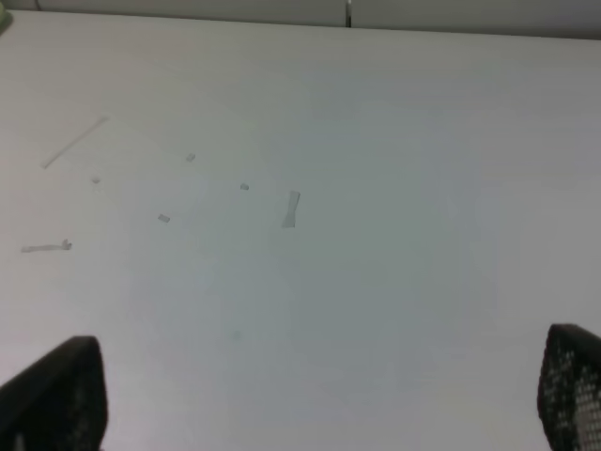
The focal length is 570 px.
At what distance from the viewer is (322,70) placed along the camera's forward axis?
1.925 feet

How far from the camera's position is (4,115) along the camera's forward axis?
549mm

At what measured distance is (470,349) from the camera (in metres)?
0.391

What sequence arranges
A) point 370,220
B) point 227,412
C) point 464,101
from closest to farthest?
1. point 227,412
2. point 370,220
3. point 464,101

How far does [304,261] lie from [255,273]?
39mm

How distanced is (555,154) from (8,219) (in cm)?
46.3

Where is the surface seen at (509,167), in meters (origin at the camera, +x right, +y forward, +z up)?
(0.178, 0.496, 0.050)

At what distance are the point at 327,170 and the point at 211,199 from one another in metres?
0.103

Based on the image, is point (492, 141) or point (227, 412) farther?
point (492, 141)

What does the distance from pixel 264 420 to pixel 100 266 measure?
173 mm

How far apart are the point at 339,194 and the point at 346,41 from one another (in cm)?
22.1

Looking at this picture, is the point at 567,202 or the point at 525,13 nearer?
the point at 567,202

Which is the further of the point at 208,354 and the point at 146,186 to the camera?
the point at 146,186

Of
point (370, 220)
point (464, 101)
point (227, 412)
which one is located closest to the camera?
point (227, 412)

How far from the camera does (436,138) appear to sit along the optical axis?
0.521m

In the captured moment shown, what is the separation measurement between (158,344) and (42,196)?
17.9 cm

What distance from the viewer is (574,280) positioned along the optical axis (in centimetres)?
42.3

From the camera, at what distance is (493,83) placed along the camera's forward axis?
22.38 inches

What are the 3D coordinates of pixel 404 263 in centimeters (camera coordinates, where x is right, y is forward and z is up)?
(7.7, 43.6, -2.9)

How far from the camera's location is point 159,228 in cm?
45.7

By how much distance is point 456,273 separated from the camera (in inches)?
16.91

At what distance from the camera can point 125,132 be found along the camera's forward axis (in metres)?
0.530

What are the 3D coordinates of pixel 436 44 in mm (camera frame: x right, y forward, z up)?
(141, 611, 192)
